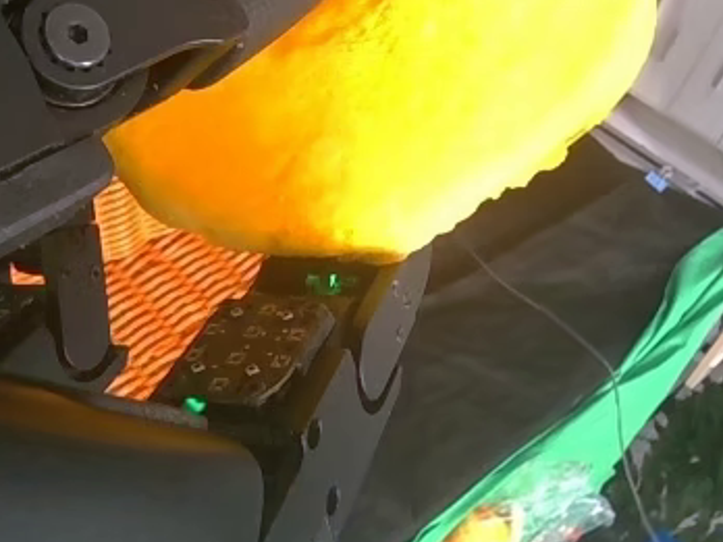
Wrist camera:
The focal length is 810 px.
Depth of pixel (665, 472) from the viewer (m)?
4.800 m.

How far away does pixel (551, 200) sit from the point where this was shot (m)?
1.215 m.

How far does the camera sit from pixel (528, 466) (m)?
1.020 m.

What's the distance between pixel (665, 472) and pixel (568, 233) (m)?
4.076 m.

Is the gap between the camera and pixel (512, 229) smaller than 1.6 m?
Yes.

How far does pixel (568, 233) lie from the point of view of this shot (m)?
1.181 m.

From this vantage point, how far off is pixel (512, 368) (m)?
1.041 m.

